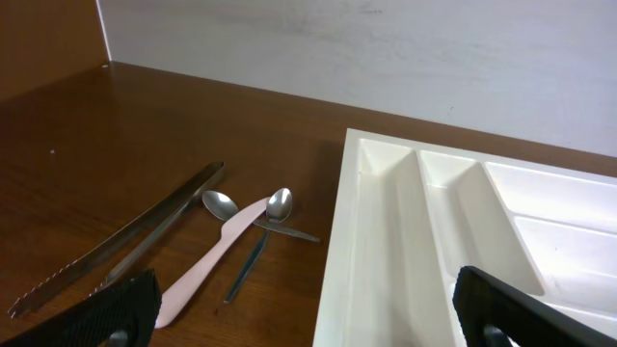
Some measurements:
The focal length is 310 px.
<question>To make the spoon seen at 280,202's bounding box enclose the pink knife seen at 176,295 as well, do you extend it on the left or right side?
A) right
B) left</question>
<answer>B)</answer>
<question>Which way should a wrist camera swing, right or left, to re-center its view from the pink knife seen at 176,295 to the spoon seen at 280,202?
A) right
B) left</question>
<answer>A)</answer>
